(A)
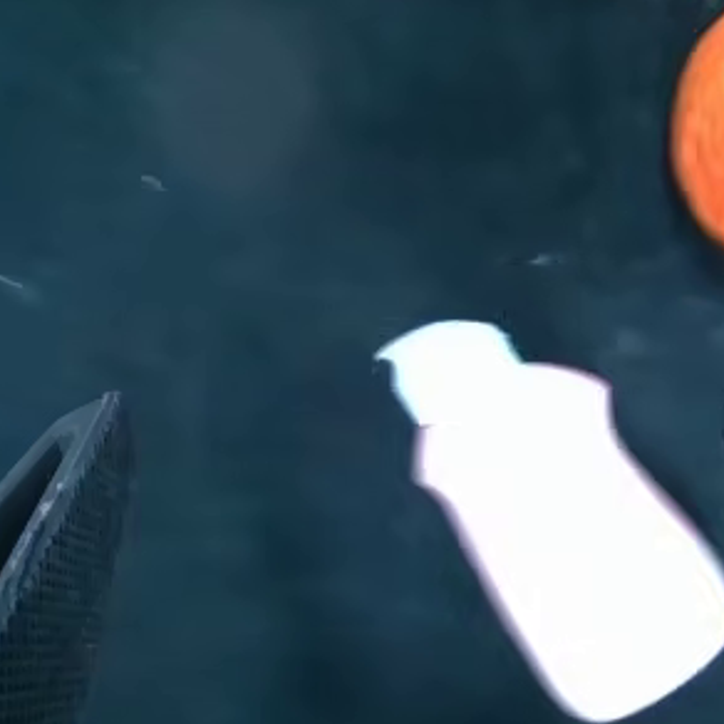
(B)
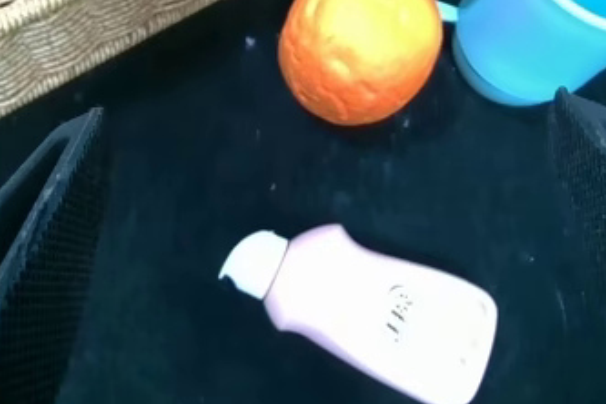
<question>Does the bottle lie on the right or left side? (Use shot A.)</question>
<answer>Right</answer>
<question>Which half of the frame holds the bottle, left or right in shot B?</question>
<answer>Right</answer>
